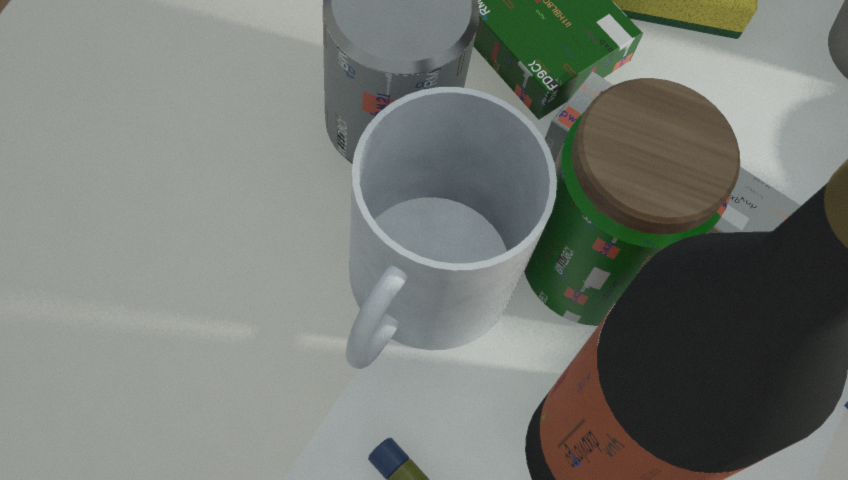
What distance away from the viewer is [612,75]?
590 mm

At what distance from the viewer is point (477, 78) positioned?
0.582 meters

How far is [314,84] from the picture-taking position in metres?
0.571

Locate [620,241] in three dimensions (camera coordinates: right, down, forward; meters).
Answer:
(0.084, 0.001, 0.425)

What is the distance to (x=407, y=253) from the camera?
412mm

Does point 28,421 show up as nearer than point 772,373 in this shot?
No

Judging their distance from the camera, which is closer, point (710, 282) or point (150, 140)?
point (710, 282)

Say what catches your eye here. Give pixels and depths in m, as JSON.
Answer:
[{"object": "jar", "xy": [630, 192], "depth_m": 0.411}]

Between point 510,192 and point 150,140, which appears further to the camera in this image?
point 150,140

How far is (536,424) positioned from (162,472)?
0.594 ft

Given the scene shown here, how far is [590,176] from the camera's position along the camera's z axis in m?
0.414

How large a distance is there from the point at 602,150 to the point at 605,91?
0.098ft

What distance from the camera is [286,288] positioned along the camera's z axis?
52.0cm

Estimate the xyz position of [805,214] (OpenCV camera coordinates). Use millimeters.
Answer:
(96, -6, 251)

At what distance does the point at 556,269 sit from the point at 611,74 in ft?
0.532

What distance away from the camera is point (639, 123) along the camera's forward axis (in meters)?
0.424

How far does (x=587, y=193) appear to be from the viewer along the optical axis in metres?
0.421

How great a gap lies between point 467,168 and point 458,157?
0.40 inches
